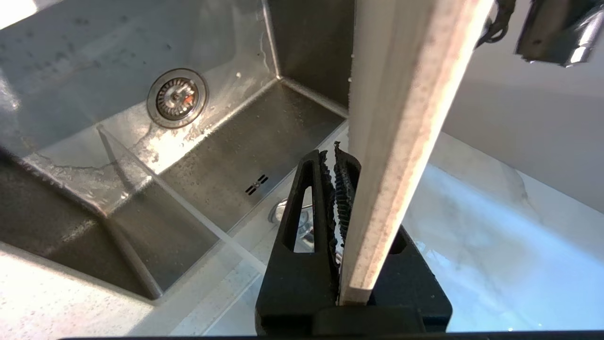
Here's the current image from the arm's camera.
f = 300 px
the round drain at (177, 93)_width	11.6 cm
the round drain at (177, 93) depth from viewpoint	54.5 cm
